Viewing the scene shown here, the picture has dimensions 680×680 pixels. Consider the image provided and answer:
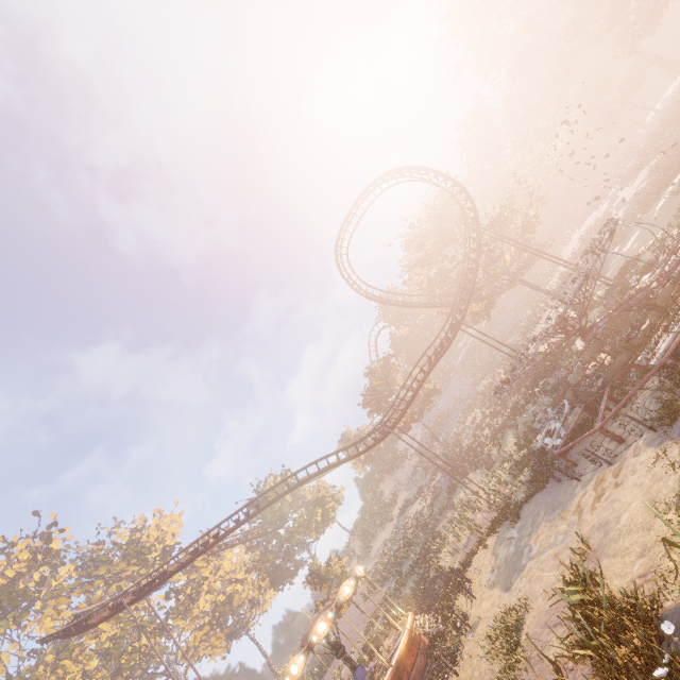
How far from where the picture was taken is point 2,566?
44.2m

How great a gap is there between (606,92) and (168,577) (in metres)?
85.8

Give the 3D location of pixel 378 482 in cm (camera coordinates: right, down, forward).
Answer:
(811, 2989, 7112)

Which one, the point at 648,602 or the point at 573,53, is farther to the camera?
the point at 573,53

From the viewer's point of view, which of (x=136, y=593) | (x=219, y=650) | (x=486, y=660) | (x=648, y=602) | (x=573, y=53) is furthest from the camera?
(x=573, y=53)

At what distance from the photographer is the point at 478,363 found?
6228 cm

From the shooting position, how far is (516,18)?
6575 cm

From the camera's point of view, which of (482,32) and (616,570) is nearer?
(616,570)

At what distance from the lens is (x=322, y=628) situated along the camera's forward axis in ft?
54.7

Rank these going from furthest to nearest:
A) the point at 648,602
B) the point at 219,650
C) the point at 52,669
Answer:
the point at 219,650
the point at 52,669
the point at 648,602

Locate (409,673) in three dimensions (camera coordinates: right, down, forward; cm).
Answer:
(335, 1603, 1636)

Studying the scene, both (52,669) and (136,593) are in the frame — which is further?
(52,669)

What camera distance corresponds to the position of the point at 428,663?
16.6 metres

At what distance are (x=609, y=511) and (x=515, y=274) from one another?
3228 centimetres

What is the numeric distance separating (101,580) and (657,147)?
87.3 m

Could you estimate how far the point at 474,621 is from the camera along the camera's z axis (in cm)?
1434

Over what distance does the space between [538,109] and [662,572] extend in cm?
6635

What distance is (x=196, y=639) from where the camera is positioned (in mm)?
48750

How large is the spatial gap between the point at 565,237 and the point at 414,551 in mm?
58401

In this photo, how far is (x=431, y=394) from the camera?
1833 inches

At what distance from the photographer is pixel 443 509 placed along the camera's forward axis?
110 ft

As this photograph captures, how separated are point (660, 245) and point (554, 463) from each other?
37.2ft

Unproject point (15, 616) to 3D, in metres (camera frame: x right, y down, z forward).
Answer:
(-38.75, 33.05, 40.59)
